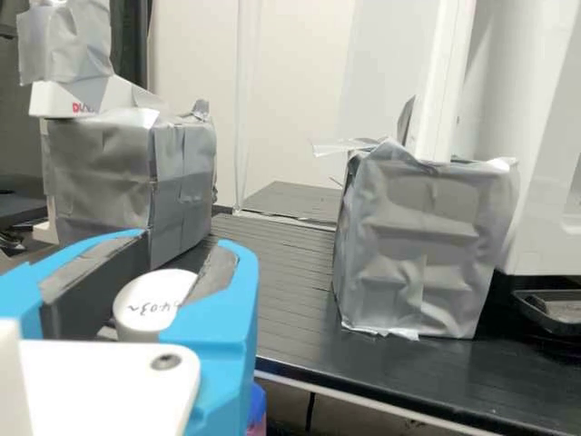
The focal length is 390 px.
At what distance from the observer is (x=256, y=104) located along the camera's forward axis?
110.7 centimetres

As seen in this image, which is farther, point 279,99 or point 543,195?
point 279,99

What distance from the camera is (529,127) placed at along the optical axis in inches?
9.91

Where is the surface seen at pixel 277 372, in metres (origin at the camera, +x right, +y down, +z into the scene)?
(-0.009, 0.086, 0.220)

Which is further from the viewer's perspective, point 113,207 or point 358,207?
point 113,207

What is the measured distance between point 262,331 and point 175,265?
120 millimetres

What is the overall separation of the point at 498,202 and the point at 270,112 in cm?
92.6

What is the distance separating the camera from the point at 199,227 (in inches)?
14.64

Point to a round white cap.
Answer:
(152, 302)

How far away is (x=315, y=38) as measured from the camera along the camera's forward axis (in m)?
1.020

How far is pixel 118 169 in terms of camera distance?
0.292 meters

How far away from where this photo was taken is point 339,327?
10.33 inches

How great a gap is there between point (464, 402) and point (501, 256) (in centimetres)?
10.8

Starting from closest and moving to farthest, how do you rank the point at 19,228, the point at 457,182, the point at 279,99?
1. the point at 457,182
2. the point at 19,228
3. the point at 279,99

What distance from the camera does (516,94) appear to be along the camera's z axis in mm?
263

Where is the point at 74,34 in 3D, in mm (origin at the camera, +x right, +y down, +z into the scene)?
(-155, -129, 283)

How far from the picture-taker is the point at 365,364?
8.87 inches
